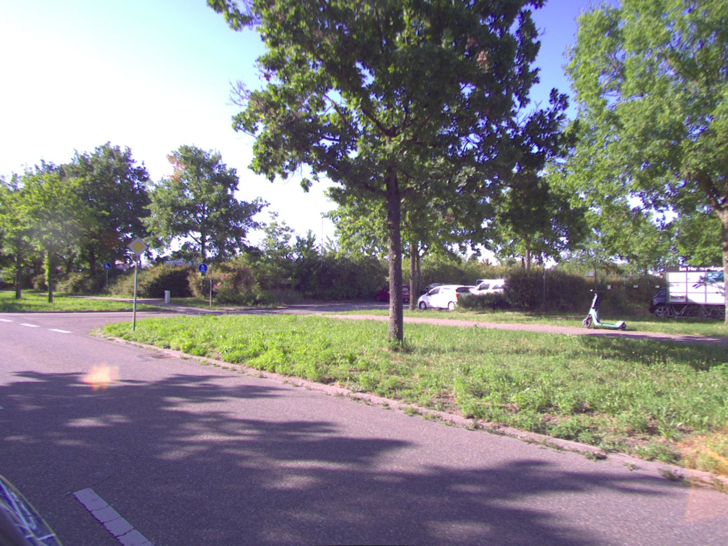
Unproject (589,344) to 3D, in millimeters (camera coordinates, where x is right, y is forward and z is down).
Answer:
(5149, 10290, 1586)

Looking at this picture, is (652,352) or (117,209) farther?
(117,209)

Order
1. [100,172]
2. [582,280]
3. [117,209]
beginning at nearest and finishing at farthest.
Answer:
[582,280], [100,172], [117,209]

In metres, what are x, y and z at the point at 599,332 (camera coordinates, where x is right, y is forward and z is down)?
(6.93, 13.30, 1.70)

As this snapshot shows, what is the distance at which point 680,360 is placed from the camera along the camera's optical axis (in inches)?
332

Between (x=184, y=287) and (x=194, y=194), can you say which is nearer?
(x=194, y=194)

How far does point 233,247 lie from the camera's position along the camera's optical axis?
108ft

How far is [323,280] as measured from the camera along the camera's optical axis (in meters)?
38.3

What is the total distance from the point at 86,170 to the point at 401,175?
4193 cm

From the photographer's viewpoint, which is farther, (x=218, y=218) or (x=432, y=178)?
(x=218, y=218)

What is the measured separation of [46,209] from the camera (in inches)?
1039

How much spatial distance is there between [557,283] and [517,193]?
12.8 m

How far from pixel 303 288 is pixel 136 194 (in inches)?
790

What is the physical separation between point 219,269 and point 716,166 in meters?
28.5

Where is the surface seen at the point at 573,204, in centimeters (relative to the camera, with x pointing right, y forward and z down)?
(725, 1561, -232)

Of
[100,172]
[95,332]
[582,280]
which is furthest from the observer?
[100,172]

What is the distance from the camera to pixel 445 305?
1029 inches

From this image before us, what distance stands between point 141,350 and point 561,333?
10601 mm

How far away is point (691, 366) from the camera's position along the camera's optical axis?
25.5 feet

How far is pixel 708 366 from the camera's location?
7.97m

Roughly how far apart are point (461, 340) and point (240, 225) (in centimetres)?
2664

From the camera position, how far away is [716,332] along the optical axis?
40.9 ft

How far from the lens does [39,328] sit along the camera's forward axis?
1590cm
